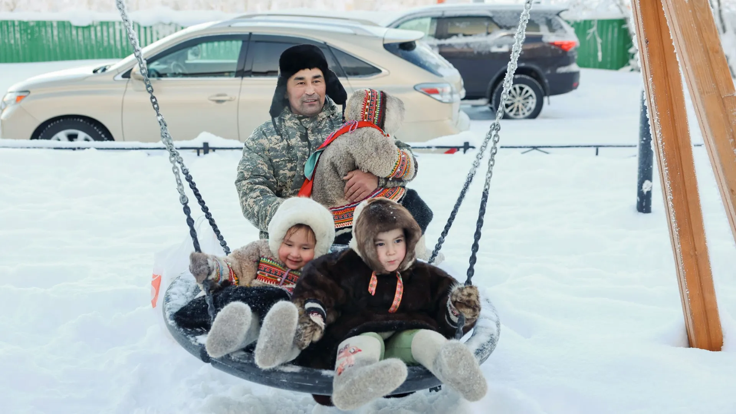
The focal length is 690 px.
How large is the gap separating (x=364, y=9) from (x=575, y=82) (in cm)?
1779

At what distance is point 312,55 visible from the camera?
9.34 feet

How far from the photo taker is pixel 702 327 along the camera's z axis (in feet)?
9.19

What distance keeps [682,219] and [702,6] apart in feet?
3.01

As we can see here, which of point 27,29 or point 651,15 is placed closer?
point 651,15

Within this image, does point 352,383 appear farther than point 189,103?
No

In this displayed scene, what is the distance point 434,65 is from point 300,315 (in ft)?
16.4

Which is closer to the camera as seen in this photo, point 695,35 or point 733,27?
point 695,35

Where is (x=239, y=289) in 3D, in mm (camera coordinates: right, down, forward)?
(-431, 276, 2314)

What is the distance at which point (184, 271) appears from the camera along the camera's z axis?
9.46 feet

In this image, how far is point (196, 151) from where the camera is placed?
637 centimetres

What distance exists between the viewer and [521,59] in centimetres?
991

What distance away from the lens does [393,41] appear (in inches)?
259

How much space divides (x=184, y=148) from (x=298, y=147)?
3598 mm

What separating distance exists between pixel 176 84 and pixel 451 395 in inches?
191

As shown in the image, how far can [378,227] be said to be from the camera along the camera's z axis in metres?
2.16

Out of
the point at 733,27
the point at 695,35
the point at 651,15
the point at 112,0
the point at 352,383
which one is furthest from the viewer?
the point at 112,0

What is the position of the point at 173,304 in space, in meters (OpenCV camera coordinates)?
(-0.68, 0.34, 2.41)

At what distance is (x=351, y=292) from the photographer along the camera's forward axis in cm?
222

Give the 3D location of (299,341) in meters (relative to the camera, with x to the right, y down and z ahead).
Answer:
(-0.20, 0.39, 2.03)

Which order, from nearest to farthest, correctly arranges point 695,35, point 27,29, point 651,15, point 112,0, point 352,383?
point 352,383 → point 695,35 → point 651,15 → point 27,29 → point 112,0

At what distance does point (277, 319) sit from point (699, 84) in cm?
150

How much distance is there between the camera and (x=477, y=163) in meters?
2.79
